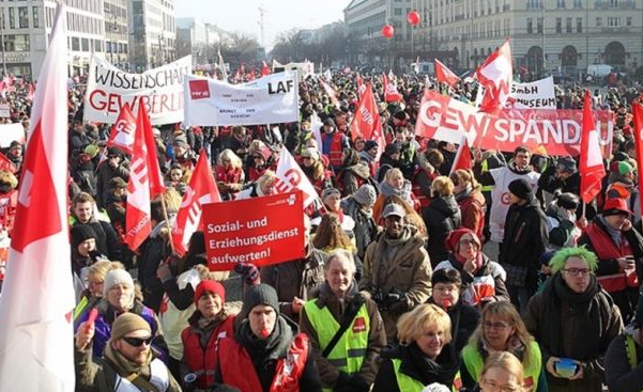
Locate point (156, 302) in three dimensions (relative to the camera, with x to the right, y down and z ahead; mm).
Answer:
(-1212, 787, 6450)

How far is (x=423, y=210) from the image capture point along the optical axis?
813 cm

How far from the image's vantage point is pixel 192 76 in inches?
452

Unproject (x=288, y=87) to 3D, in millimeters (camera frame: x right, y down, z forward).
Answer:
(-458, -1507, 12049)

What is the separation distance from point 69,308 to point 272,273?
2784 millimetres

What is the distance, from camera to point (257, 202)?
18.9 feet

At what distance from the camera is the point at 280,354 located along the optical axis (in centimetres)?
428

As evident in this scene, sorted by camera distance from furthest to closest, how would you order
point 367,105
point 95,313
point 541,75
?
point 541,75 > point 367,105 > point 95,313

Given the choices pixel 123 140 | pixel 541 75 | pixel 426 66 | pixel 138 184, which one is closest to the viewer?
pixel 138 184

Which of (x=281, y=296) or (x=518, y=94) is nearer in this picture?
(x=281, y=296)

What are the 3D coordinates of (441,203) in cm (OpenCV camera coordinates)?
(104, 7, 761)

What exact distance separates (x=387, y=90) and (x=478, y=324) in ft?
60.8

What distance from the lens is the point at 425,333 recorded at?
4.22 m

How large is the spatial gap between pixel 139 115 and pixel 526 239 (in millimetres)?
3380

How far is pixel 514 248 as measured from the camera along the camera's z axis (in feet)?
22.8

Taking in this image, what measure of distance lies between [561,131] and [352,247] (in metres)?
4.99

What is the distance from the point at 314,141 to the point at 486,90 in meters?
3.10

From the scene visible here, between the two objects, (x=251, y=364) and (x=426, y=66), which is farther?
(x=426, y=66)

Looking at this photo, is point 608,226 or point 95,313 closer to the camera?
point 95,313

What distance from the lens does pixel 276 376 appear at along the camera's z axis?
4261 mm

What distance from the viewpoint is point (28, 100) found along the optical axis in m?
30.8

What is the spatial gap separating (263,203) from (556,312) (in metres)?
2.03

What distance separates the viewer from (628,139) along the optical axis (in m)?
12.2
